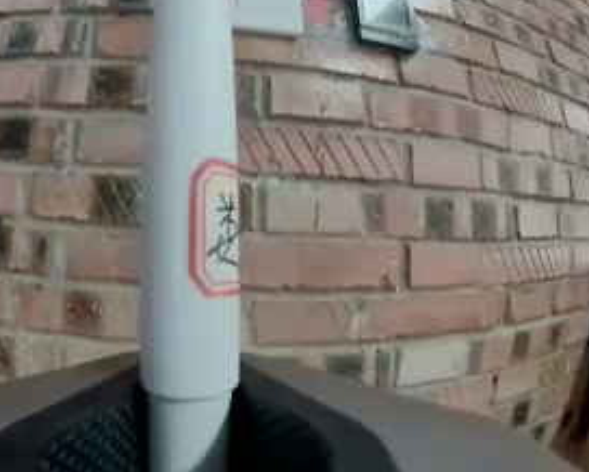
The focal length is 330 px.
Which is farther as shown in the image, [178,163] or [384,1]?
[384,1]

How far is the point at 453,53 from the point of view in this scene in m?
0.416

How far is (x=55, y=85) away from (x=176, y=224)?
314 millimetres

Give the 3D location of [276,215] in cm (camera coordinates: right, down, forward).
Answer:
(-1.8, -2.1, 33.6)

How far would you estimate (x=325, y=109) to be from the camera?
0.351 meters

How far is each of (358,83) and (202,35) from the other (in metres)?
0.325

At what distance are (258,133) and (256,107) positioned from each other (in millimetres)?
29

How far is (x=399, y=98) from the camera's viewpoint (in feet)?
1.259

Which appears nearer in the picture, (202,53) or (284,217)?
(202,53)

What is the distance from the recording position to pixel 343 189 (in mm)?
360

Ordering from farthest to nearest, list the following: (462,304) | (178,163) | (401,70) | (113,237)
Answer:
(462,304), (401,70), (113,237), (178,163)

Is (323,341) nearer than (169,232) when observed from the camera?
No

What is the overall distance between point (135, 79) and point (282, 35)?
0.173m

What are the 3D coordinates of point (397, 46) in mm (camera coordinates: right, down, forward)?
(136, -222, 370)

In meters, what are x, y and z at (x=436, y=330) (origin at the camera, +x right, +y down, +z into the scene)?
(0.175, 0.114, 0.407)

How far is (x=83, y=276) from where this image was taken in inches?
10.81

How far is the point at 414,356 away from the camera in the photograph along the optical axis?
0.398m

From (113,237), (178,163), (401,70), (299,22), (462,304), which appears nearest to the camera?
(178,163)

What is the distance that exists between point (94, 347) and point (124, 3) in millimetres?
379

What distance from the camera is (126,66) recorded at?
0.279 metres

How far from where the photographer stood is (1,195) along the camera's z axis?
0.241 metres

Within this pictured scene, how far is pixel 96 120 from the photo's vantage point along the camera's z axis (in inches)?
10.69

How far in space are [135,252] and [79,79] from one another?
194mm
